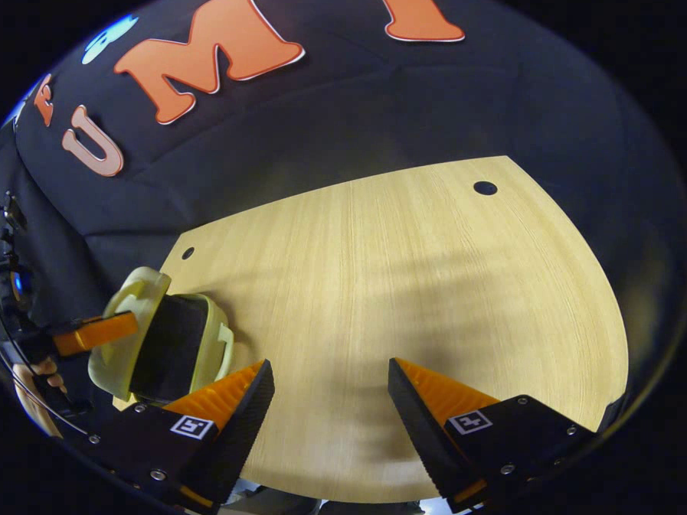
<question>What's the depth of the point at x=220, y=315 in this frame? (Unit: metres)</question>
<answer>0.411 m.</answer>
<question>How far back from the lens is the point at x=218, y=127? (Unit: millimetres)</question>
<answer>432 mm.</answer>
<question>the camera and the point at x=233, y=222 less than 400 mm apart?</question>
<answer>No.</answer>
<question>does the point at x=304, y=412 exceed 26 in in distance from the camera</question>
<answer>No.</answer>
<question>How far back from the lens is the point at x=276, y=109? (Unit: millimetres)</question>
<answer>417 mm.</answer>
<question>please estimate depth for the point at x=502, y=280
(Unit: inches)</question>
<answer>13.7 in.</answer>
